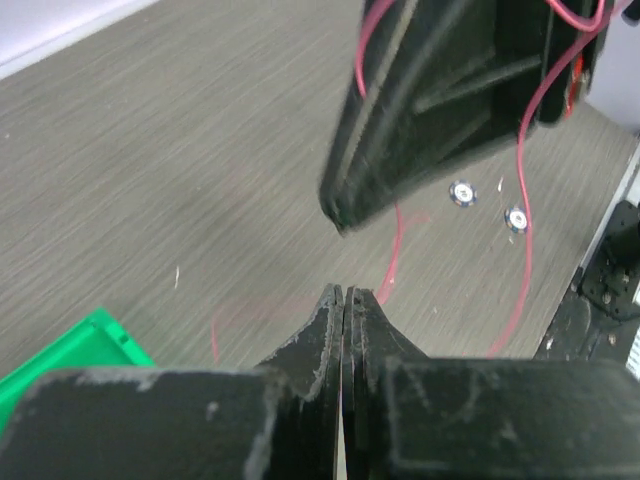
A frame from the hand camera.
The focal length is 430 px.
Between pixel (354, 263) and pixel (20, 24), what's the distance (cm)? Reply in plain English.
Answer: Measured point to point, pixel (354, 263) and pixel (20, 24) are 50.1 centimeters apart.
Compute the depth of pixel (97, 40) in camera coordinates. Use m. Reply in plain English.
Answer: Relative to the camera, pixel (97, 40) sits at a depth of 0.597 meters.
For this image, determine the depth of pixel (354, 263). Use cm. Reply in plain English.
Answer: Relative to the camera, pixel (354, 263) sits at a depth of 51.6 centimeters.
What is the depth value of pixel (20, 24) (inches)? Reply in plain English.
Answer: In this image, the depth of pixel (20, 24) is roughly 21.9 inches.
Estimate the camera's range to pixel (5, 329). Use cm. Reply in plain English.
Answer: The depth of pixel (5, 329) is 43.2 centimeters.
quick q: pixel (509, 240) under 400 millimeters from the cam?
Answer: Nope.
